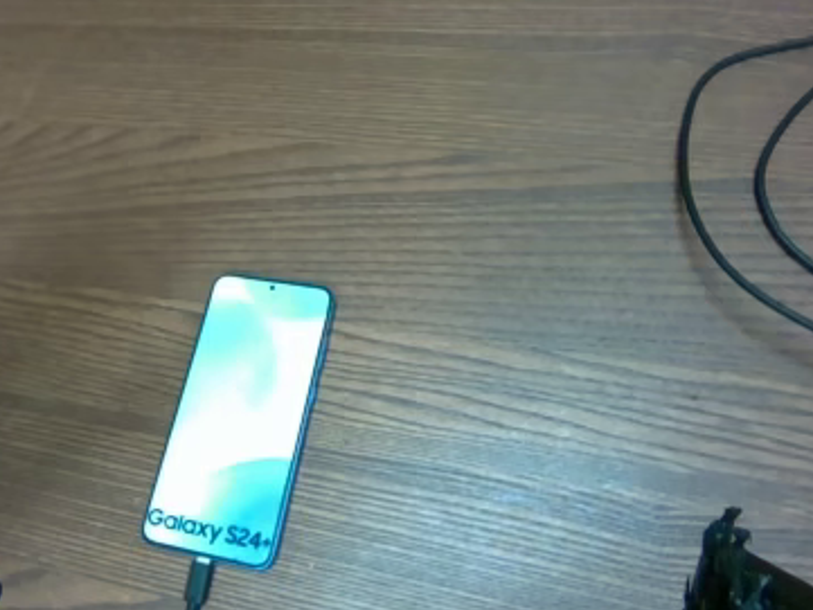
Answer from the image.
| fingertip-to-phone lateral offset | left by 50 mm |
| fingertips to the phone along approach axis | 285 mm |
